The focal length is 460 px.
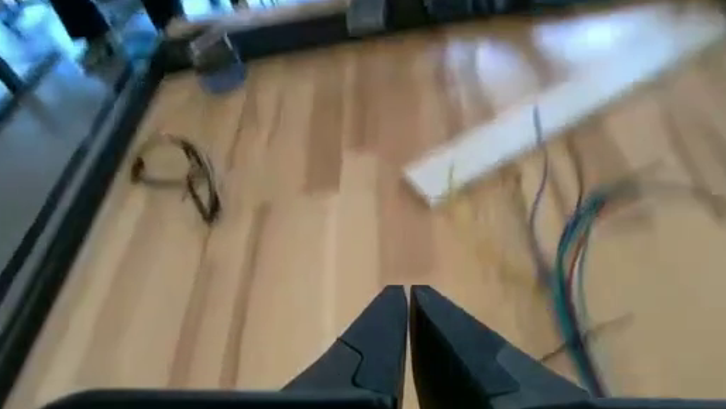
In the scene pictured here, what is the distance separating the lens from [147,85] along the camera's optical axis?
1.966ft

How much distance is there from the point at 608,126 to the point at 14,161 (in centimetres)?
215.8

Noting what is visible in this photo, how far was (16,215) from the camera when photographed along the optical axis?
1.61m

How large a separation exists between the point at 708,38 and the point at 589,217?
255 mm

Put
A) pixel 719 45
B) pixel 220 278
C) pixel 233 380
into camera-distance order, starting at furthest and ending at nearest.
pixel 719 45 > pixel 220 278 > pixel 233 380

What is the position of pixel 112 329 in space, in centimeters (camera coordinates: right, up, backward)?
(-21.0, -10.5, -37.5)

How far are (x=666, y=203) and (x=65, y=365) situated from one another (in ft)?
1.61

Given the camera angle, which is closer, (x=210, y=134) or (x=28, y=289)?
(x=28, y=289)

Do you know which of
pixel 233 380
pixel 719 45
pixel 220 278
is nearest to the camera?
pixel 233 380

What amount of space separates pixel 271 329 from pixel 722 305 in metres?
0.31

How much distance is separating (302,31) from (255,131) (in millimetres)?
168

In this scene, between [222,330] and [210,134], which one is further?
[210,134]

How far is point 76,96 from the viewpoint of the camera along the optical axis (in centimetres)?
206.6

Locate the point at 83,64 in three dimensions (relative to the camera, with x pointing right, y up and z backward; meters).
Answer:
(-1.365, 0.683, -2.254)

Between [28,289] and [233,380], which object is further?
[28,289]

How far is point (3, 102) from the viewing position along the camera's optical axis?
2.16m

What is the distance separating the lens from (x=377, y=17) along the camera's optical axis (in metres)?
0.57

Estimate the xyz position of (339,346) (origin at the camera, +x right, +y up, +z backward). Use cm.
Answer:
(-0.4, -2.2, -7.1)

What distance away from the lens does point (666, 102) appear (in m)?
0.41

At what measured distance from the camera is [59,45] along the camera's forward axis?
2.43 metres

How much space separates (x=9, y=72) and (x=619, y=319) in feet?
9.01

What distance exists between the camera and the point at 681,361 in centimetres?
27.1

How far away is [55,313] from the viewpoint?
398 millimetres
